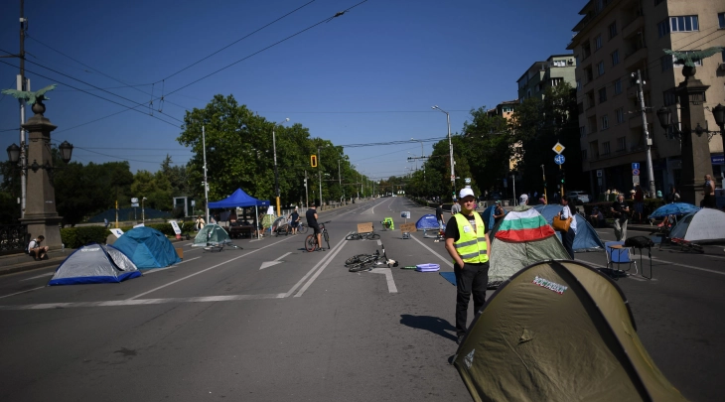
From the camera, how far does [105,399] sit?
189 inches

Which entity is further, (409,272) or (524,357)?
(409,272)

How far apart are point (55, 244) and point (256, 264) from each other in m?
12.5

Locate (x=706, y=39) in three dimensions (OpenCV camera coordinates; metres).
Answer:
(25.00, -11.76, 35.22)

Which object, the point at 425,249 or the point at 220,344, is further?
the point at 425,249

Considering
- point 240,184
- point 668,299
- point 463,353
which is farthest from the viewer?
point 240,184

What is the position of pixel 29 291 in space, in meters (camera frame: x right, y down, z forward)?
(-8.97, 2.43, 13.05)

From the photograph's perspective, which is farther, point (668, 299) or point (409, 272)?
point (409, 272)

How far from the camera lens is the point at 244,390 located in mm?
4848

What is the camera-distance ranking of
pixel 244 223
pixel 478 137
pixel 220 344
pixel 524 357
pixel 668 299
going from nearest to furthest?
pixel 524 357, pixel 220 344, pixel 668 299, pixel 244 223, pixel 478 137

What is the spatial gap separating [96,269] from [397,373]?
11418 mm

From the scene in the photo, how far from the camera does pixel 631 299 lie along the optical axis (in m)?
8.05

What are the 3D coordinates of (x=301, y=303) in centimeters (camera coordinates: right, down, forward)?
(-116, 194, 919)

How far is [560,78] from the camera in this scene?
222 ft

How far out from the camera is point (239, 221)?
110 feet

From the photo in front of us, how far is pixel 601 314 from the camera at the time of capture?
12.9 ft

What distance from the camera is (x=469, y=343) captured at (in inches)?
201

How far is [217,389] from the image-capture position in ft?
16.1

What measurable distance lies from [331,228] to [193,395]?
3138 centimetres

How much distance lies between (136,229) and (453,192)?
115ft

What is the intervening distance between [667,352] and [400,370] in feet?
9.76

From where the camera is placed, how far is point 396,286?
34.6ft

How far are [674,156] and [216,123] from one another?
4154cm
